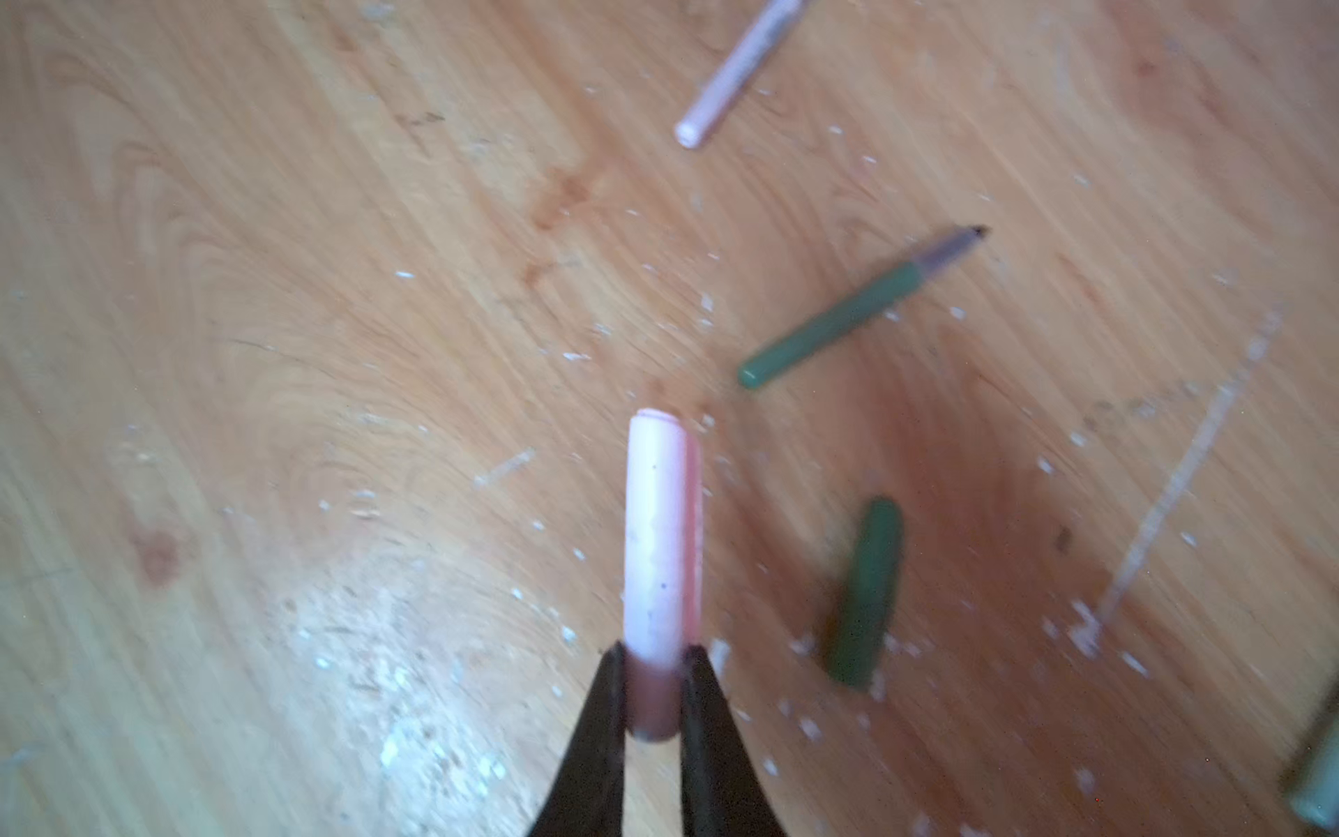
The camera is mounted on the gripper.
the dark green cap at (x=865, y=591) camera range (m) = 0.15
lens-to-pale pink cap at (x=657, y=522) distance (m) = 0.09
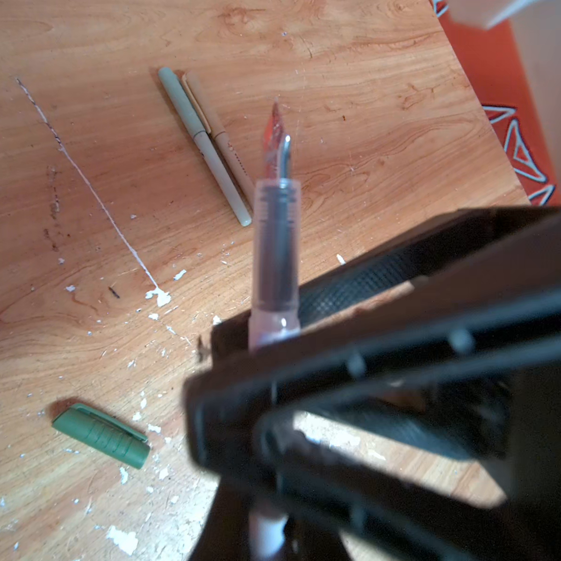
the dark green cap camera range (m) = 0.19
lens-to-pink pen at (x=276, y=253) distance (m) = 0.07
